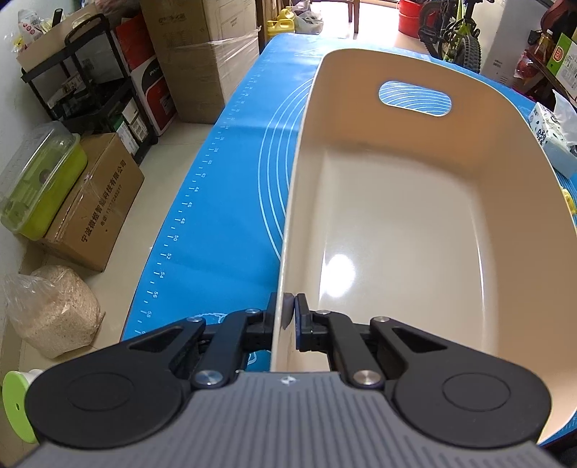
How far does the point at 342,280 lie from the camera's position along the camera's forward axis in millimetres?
216

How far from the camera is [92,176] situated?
0.60 m

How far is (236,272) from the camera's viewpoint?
224 millimetres

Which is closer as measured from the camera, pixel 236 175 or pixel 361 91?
pixel 361 91

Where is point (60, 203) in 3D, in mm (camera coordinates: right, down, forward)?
(-629, -92, 536)

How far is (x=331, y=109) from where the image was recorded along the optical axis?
9.28 inches

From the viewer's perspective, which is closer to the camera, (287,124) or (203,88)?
(287,124)

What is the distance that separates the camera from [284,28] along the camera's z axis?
104.8cm

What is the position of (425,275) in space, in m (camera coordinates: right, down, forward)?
(0.120, 0.034, 0.215)

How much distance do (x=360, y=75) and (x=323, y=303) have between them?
20.7 centimetres

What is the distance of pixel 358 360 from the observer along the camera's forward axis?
0.217ft

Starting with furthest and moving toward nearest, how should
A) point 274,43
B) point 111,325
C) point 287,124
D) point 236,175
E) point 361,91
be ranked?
point 111,325 > point 274,43 > point 287,124 > point 236,175 > point 361,91

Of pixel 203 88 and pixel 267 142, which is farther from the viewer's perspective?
pixel 203 88

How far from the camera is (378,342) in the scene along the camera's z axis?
0.08m

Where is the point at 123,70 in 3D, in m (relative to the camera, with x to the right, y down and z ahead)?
(-0.555, -0.560, 0.643)

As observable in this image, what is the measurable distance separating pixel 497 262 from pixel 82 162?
0.91 metres

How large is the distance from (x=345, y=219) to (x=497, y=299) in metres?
0.17

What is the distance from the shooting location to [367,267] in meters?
0.22

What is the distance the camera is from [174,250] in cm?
23.4

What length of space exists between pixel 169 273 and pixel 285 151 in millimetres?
175

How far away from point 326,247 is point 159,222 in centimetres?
69.3

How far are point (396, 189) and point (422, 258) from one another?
7.6 centimetres

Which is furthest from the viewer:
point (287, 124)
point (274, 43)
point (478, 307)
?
point (274, 43)
